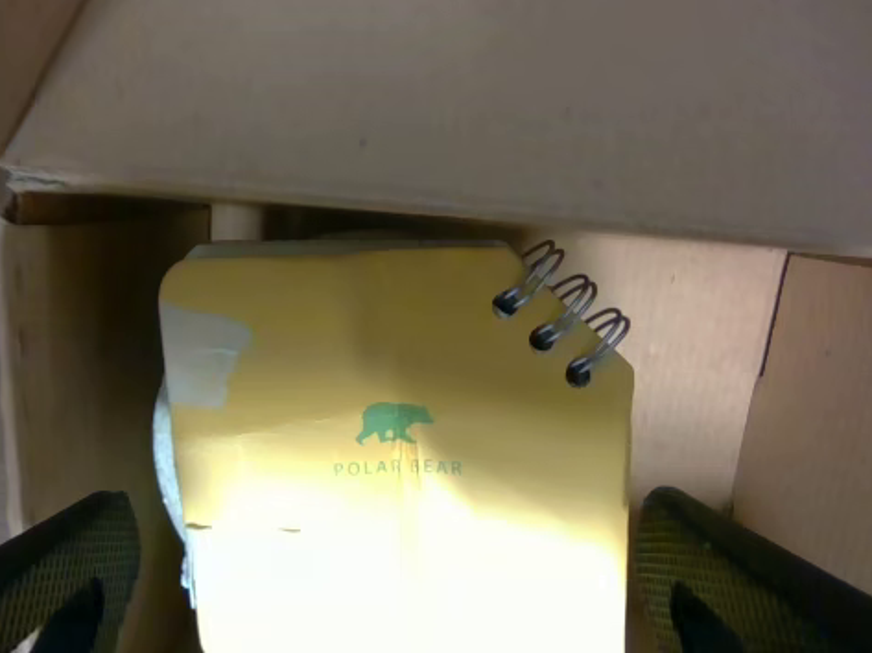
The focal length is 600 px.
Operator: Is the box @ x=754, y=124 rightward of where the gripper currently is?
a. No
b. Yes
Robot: b. Yes
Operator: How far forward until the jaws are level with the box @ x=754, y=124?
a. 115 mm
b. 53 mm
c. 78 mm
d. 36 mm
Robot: d. 36 mm
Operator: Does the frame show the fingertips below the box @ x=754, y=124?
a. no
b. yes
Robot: b. yes
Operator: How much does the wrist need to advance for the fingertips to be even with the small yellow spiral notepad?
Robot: 11 mm
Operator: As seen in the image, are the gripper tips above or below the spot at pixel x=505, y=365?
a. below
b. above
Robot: a. below
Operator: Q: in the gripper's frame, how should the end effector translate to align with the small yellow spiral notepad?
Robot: right 3 mm, up 6 mm
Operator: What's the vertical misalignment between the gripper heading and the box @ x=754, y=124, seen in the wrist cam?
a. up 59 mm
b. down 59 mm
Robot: a. up 59 mm
